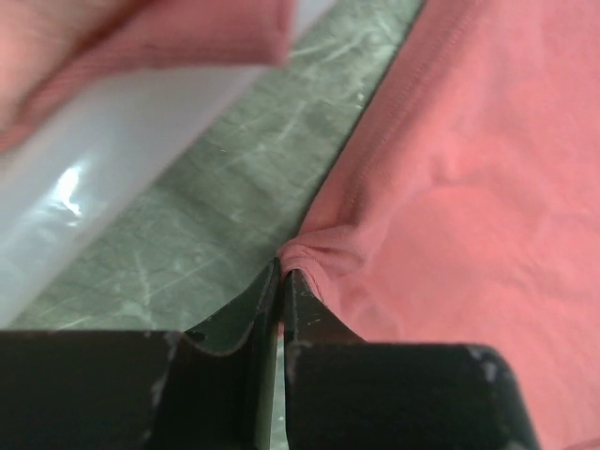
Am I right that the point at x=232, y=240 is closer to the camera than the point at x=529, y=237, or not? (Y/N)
Y
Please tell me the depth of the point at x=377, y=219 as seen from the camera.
I'd estimate 0.177 meters.
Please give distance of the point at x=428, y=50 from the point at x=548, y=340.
Roughly 0.223 meters in a straight line.
